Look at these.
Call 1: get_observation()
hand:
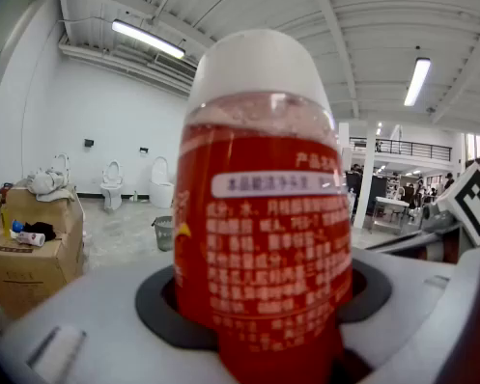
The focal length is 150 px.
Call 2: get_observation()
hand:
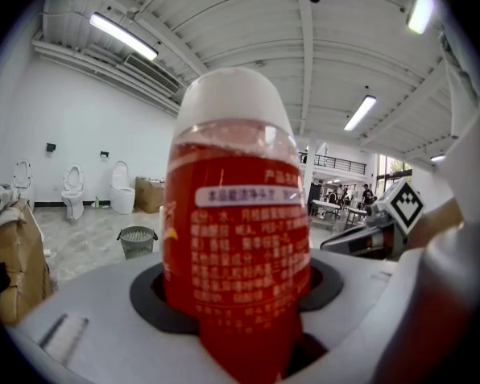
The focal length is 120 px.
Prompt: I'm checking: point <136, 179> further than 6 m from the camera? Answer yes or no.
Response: No.

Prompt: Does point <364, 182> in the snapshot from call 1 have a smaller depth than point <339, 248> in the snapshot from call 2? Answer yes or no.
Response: No.

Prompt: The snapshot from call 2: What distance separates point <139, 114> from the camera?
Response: Approximately 1.92 m.

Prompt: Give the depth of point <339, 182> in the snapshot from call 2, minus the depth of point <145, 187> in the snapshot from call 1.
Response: 3.19 m.

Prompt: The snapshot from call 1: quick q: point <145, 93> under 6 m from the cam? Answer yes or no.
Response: Yes.

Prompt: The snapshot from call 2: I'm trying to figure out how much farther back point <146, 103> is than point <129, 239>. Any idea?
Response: Approximately 1.06 m.

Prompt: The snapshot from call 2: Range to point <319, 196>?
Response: Approximately 3.39 m.

